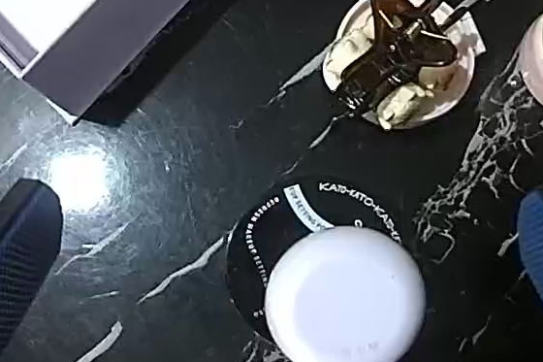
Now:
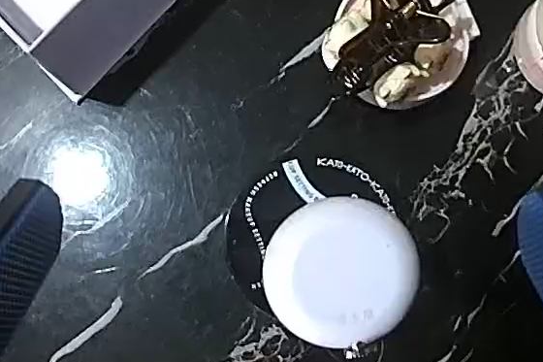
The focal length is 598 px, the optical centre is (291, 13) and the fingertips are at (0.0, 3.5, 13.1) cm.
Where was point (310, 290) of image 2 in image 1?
[314, 323]
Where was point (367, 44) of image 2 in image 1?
[371, 65]
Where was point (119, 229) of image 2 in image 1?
[117, 253]
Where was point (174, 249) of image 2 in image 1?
[174, 273]
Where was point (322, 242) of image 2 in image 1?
[325, 274]
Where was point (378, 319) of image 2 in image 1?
[383, 351]
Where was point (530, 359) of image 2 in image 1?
out of view
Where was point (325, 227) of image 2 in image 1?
[328, 259]
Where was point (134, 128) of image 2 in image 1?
[130, 150]
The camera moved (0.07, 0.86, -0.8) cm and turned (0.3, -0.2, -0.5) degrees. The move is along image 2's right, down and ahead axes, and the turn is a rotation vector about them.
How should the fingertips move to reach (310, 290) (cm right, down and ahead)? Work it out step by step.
Match in image 1: (314, 323)
Lens distortion: too large to triangulate
Depth ≈ 16.7 cm
Right of the camera ≈ 0.6 cm
Down from the camera ≈ 8.4 cm
Offset = (right, down, depth) - fingertips = (0.6, 8.4, 16.7) - (0.0, 3.5, 13.1) = (0.6, 4.9, 3.6) cm
If I closed now, would that point be between the fingertips? no
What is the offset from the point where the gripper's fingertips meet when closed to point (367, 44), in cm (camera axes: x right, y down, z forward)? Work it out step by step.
Match in image 1: (371, 65)
Lens distortion: small
Without the rotation = (371, 65) rotated by (-0.3, 0.2, 0.5) degrees = (373, 69)
Parallax in y = 69 - 44 = 25 px
Pixels from centre = 69 - 13 = 56 px
Depth = (focal length * move down - pixels from centre * move ahead) / parallax = (598 * 0.86 - 56 * (-0.8)) / 25 = (514.28 - (-44.8)) / 25 = 559.08 / 25 = 22.4 cm
Right of the camera = (x - centre x) * depth / focal length = (367 - 291) * 22.4 / 598 = 2.8 cm
Down from the camera = (y - centre y) * depth / focal length = (44 - 13) * 22.4 / 598 = 1.2 cm
Offset = (right, down, depth) - fingertips = (2.8, 1.2, 22.4) - (0.0, 3.5, 13.1) = (2.8, -2.3, 9.3) cm
If I closed now, would that point be between the fingertips? no
